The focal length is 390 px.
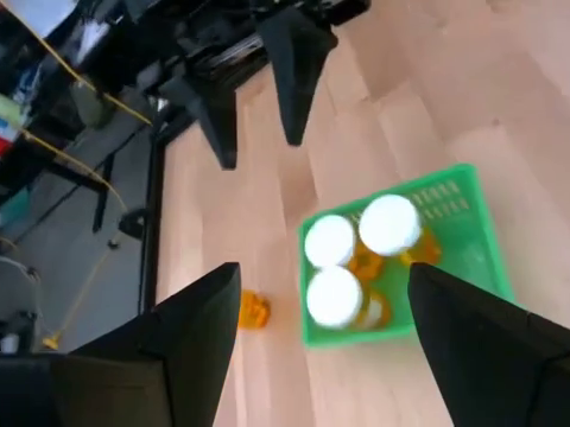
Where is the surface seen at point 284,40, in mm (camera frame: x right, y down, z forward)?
(-1, -106, 237)

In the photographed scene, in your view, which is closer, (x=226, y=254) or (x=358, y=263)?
(x=358, y=263)

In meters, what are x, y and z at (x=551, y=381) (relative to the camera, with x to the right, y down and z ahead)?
(0.039, 0.025, 0.056)

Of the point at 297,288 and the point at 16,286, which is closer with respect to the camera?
the point at 297,288

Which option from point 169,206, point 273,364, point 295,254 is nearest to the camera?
point 273,364

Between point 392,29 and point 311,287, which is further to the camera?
point 392,29

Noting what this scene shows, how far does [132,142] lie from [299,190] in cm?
283.6

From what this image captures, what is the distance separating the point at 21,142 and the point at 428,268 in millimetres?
2454

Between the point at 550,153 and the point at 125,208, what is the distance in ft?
8.625

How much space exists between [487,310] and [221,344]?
2.22 inches

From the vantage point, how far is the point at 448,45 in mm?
401

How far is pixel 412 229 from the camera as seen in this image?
0.887 feet

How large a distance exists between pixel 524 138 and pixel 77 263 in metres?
2.972

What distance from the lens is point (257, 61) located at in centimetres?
60.8

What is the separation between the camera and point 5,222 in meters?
3.998

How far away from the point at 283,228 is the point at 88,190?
3.161 meters

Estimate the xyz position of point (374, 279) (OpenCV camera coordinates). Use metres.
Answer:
(0.080, 0.059, 0.346)

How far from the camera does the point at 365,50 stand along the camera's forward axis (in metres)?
0.478

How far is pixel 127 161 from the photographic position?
2.871 metres

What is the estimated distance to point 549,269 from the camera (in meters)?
0.268

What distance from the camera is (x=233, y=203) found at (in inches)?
20.51

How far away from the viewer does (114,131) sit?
3300 mm

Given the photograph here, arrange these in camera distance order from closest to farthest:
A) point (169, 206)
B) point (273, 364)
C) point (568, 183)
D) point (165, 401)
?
1. point (165, 401)
2. point (568, 183)
3. point (273, 364)
4. point (169, 206)
